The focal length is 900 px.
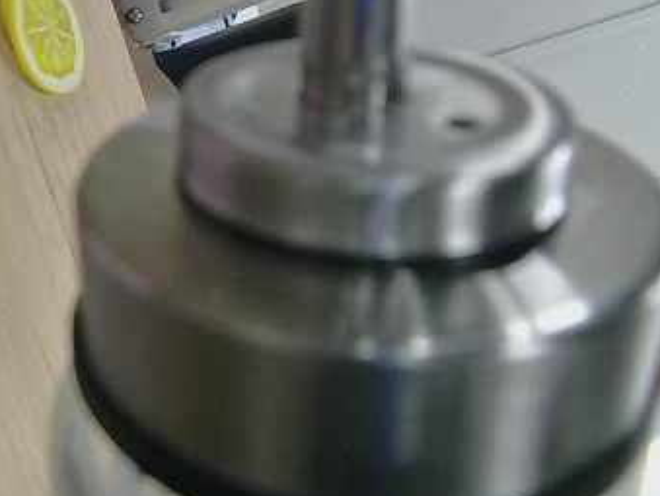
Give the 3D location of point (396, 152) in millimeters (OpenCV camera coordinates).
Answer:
(15, -21, 202)

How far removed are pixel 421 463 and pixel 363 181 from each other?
0.062 metres

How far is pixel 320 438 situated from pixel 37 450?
17.3 centimetres

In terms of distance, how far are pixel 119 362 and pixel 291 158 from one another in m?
0.065

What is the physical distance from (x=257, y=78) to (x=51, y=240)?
17.1cm

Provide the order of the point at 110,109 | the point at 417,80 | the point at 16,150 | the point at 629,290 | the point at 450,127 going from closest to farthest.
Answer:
the point at 450,127
the point at 417,80
the point at 629,290
the point at 16,150
the point at 110,109

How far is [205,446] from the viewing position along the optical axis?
0.672ft

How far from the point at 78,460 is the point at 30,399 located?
0.074 m

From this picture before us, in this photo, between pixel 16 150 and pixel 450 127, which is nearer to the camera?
pixel 450 127

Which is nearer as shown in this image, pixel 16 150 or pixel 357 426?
pixel 357 426

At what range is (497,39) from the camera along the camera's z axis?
230.2 cm

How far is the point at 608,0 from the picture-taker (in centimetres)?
222.6

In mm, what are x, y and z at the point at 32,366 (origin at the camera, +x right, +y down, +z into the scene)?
(-113, 45, 336)

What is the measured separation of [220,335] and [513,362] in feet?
0.204

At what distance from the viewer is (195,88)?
23.8 centimetres

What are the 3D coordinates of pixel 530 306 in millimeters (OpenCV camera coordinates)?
(44, 13, 206)

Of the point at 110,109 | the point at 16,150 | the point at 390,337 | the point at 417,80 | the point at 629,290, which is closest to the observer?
the point at 390,337

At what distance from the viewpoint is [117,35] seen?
0.478 metres

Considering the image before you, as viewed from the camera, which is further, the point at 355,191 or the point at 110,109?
the point at 110,109

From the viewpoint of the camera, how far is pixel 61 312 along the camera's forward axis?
364 millimetres

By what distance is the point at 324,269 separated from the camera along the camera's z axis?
0.656 feet

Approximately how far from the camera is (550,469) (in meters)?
0.227

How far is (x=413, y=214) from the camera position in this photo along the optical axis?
19.6 centimetres
